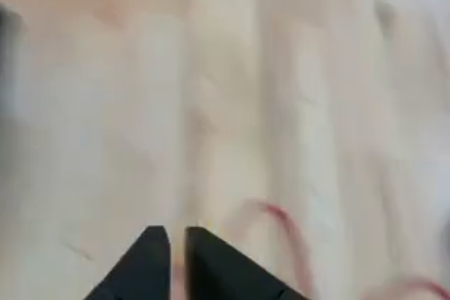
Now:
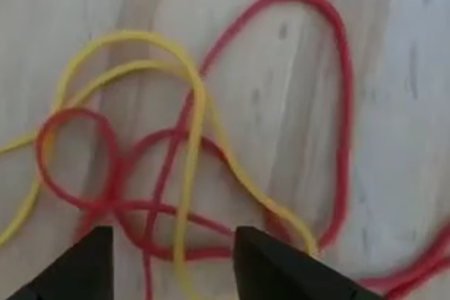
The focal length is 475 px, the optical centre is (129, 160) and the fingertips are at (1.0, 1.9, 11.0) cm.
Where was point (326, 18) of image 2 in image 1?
[280, 221]
